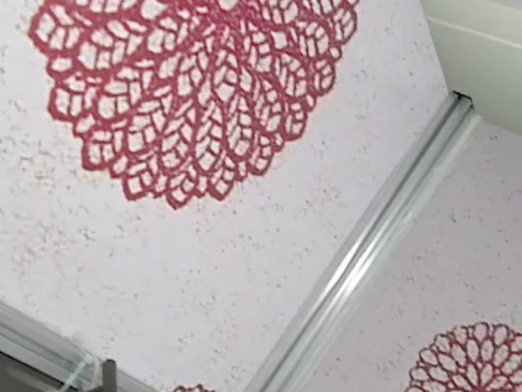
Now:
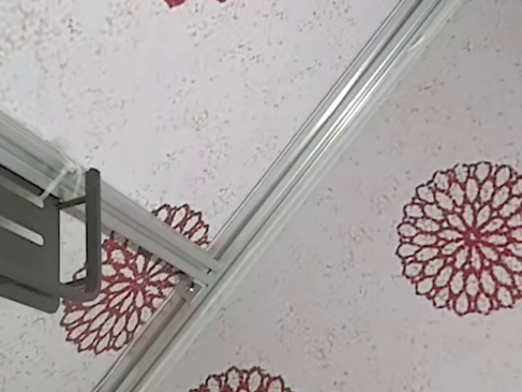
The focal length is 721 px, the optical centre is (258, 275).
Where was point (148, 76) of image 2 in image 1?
[157, 271]
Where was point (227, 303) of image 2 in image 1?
out of view
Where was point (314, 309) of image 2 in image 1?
out of view
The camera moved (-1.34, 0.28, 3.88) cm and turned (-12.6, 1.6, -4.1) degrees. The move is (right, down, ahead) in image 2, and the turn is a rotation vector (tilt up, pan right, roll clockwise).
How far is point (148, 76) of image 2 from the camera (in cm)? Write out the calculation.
Match in image 1: (157, 271)
Lens distortion: small, but non-square pixels can throw off triangulation
Depth: about 65.6 cm
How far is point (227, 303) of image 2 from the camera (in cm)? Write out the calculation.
Match in image 1: out of view, so can't triangulate
Depth: about 91.7 cm
